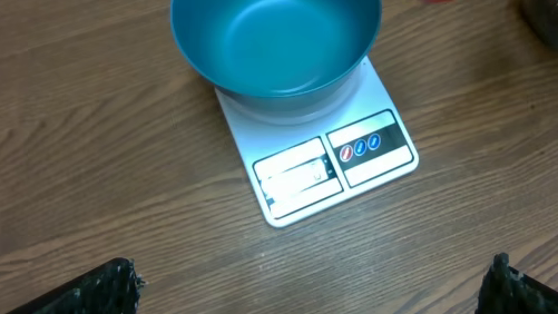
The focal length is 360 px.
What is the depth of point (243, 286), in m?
0.312
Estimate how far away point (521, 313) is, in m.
0.078
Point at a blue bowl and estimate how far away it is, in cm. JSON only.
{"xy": [276, 10], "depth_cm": 35.1}
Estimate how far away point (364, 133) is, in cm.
33.8
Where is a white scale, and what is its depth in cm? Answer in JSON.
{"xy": [321, 153], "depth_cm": 33.1}
